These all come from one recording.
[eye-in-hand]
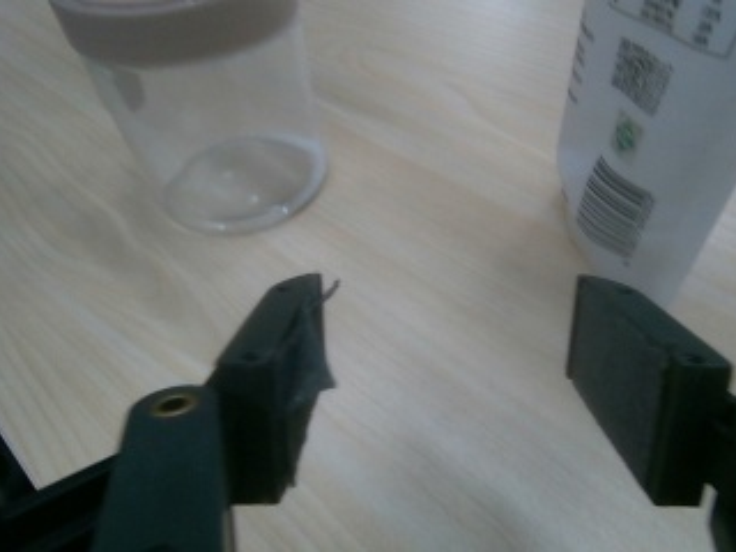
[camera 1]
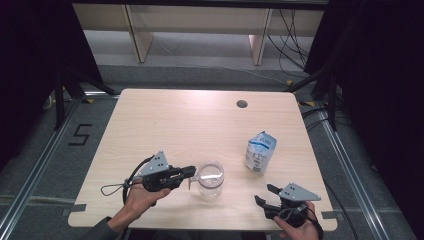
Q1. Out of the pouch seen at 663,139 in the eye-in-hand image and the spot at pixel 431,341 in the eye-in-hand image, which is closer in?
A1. the pouch seen at 663,139 in the eye-in-hand image

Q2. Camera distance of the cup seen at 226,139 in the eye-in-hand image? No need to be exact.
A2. 186 mm

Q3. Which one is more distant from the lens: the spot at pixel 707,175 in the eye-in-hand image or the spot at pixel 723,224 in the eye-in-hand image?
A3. the spot at pixel 723,224 in the eye-in-hand image

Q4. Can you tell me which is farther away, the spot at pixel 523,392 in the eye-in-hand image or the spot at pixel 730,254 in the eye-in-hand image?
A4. the spot at pixel 730,254 in the eye-in-hand image

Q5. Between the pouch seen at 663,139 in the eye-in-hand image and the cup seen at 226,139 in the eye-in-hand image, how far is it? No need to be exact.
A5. 144 mm

